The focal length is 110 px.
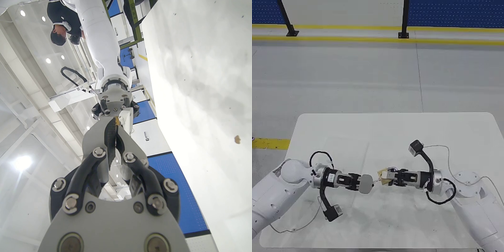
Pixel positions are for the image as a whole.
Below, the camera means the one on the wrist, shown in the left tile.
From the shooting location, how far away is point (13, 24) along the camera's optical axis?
284.0 cm

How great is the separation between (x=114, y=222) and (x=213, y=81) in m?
0.235

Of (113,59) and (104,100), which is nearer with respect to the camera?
(104,100)

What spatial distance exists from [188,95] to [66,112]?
4.676 m

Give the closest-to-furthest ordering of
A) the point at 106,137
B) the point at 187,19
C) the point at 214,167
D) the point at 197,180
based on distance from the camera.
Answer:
the point at 106,137 < the point at 187,19 < the point at 214,167 < the point at 197,180

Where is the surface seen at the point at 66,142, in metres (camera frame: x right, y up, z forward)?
(-2.205, -0.611, 4.088)

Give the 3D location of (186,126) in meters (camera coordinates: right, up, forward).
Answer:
(0.180, 0.000, 0.350)

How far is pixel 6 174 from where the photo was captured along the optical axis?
2080mm

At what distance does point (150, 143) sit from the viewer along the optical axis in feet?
9.843

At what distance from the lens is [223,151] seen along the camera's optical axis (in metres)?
0.205

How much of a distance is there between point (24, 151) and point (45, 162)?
64.8 centimetres

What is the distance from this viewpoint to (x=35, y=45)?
3458 millimetres

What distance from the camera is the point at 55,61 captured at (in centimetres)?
398.7

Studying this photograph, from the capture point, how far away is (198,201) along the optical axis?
0.382 m

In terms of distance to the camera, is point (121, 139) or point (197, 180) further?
point (197, 180)

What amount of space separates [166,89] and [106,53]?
0.255 m

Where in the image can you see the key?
(116, 121)

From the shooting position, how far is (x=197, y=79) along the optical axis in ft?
0.759
